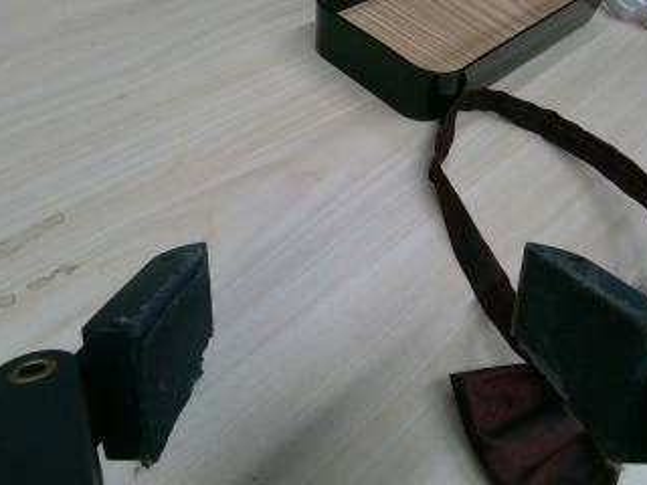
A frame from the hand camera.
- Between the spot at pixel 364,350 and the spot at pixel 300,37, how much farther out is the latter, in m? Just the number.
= 0.106
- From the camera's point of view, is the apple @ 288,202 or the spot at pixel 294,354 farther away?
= No apple visible
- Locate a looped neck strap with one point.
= 603,158
